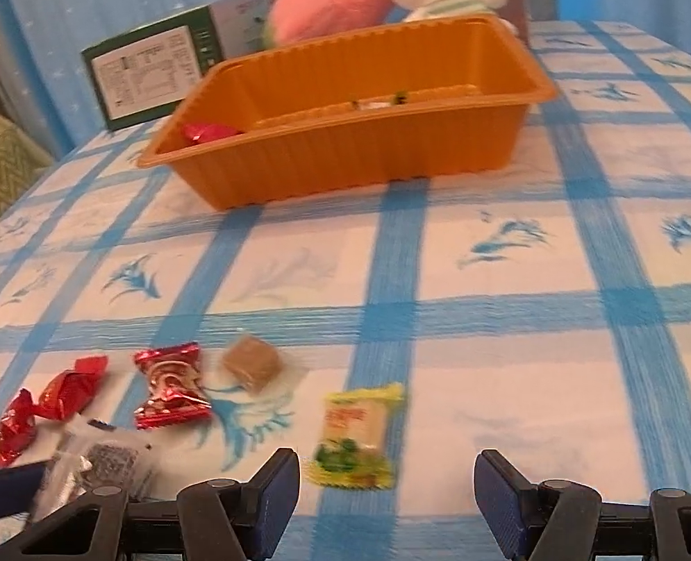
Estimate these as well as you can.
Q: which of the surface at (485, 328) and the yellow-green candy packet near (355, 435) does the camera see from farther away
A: the surface at (485, 328)
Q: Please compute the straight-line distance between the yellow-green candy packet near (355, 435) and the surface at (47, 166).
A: 145.2 cm
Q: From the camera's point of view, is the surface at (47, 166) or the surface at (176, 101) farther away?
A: the surface at (47, 166)
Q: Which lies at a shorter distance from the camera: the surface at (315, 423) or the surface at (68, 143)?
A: the surface at (315, 423)
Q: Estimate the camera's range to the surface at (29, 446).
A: 22.8 cm
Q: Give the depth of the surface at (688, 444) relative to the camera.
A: 15.2 cm
